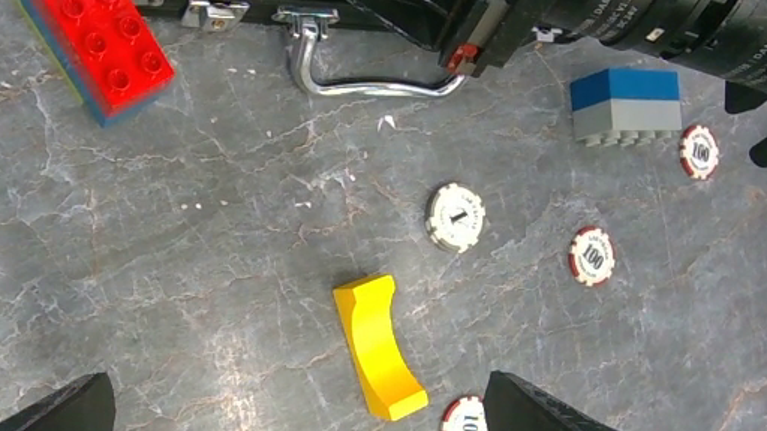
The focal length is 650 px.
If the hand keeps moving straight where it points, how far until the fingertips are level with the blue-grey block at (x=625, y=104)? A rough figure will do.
0.27 m
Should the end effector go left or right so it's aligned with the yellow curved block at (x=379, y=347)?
Right
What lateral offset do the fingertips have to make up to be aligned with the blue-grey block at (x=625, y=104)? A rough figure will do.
Right 0.20 m
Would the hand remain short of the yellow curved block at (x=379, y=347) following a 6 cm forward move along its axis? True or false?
True
